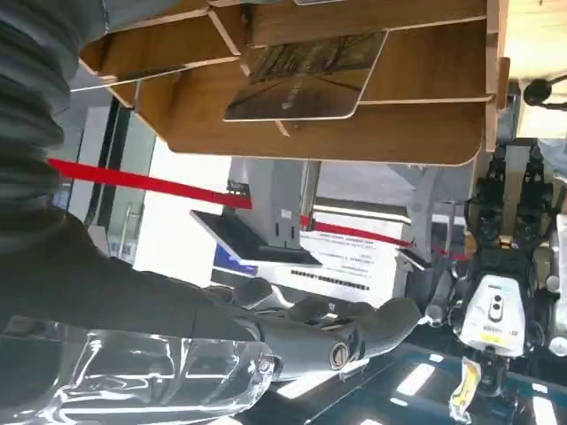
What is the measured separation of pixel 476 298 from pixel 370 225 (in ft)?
17.025

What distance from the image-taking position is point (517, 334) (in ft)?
5.498

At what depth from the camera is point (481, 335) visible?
1752 mm

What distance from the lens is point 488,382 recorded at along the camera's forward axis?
5.997 ft

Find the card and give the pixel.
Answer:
(306,79)

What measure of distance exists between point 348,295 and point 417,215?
4434 mm

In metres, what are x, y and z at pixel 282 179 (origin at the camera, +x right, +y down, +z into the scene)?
(-0.001, -0.119, 1.382)

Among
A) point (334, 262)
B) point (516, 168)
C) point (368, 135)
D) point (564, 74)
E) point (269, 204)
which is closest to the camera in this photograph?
point (368, 135)

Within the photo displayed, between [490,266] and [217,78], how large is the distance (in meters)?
1.895

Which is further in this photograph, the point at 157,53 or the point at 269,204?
the point at 269,204

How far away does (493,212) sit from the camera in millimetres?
1845

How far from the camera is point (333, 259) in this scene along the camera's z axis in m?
7.615

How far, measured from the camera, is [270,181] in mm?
1346

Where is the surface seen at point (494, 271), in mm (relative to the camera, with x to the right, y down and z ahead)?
(1024, 286, 1763)

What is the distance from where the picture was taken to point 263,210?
1.357 meters

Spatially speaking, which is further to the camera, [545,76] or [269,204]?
[269,204]

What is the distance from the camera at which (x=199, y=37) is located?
181 millimetres

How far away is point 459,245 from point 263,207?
19.586ft
